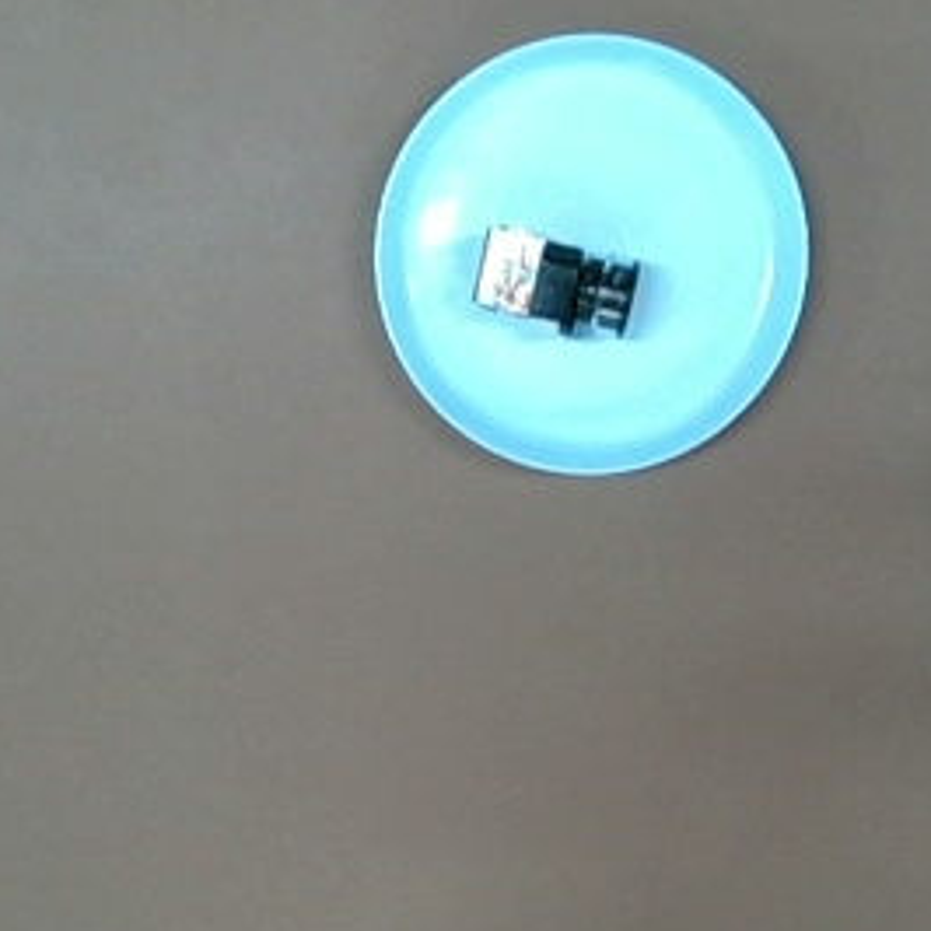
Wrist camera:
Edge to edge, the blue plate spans 0.187 meters.
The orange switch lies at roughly 0.570 meters from the camera.
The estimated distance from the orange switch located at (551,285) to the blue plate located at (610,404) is 0.064 meters.
